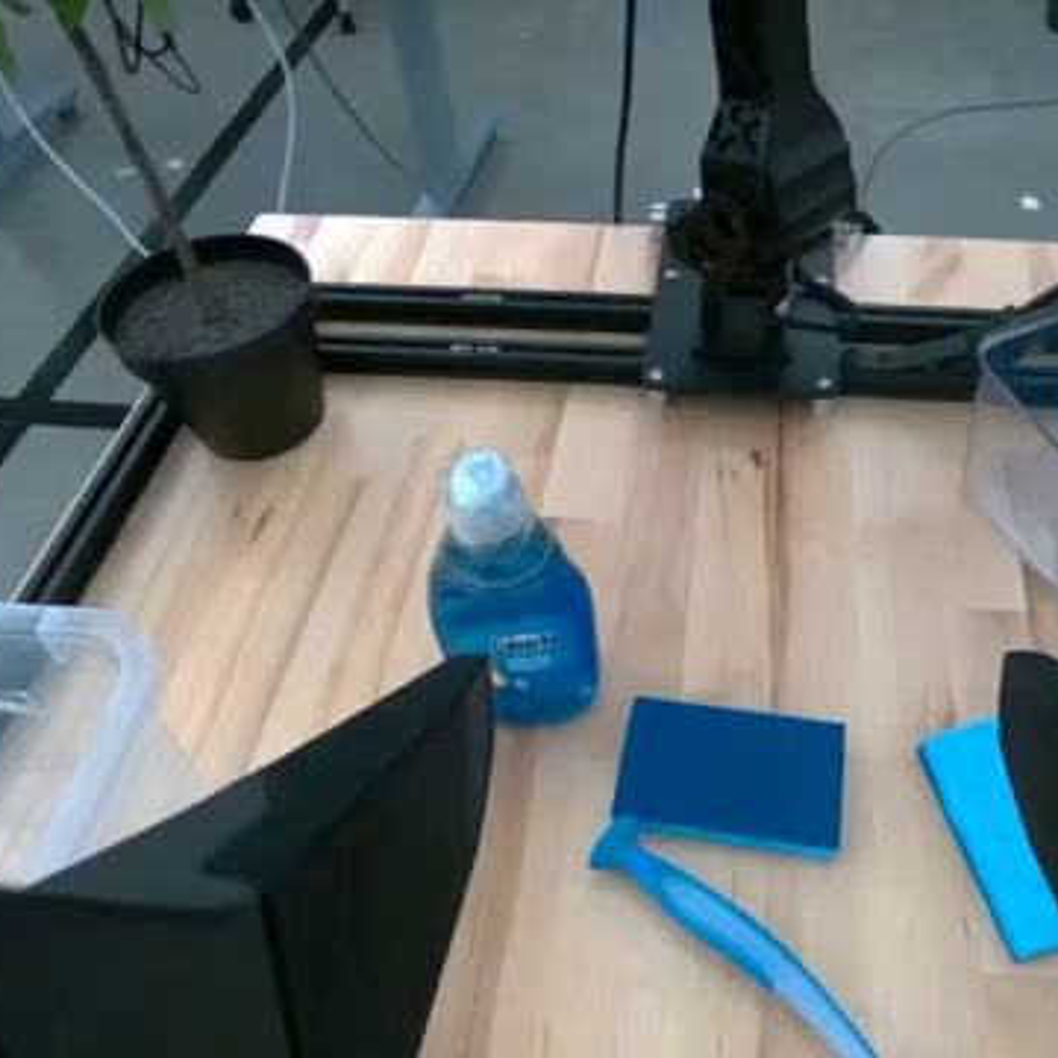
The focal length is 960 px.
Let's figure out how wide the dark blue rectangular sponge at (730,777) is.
2.4 inches
